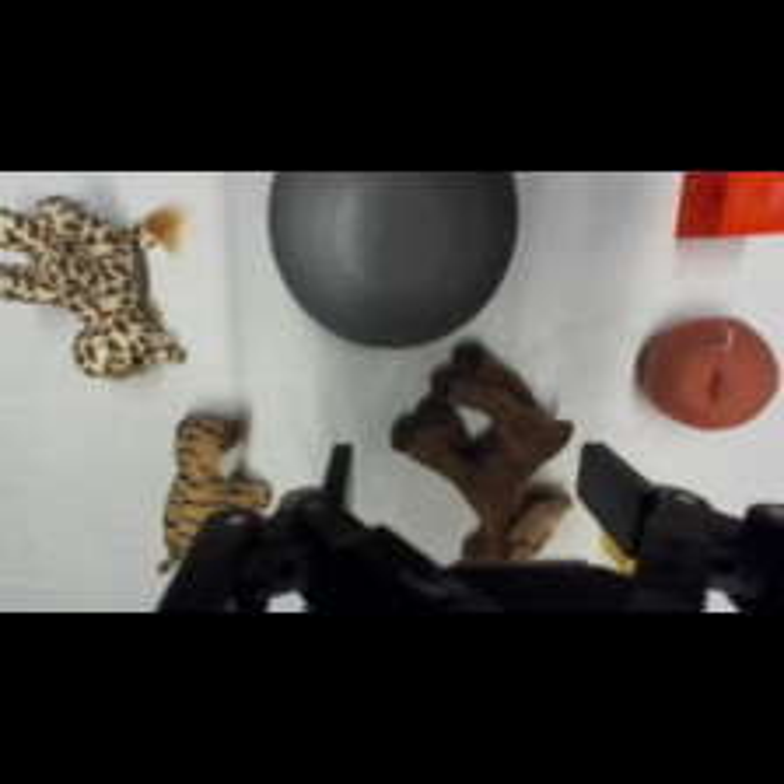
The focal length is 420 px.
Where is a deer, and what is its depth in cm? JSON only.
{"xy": [484, 446], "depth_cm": 39.8}
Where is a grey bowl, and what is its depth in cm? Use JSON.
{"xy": [393, 253], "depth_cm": 35.8}
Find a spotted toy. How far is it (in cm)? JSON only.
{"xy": [85, 278], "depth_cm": 29.9}
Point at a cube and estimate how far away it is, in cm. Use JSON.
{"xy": [733, 201], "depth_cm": 30.8}
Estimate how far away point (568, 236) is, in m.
0.362
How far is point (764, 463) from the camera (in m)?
0.428
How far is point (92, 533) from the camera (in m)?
0.438
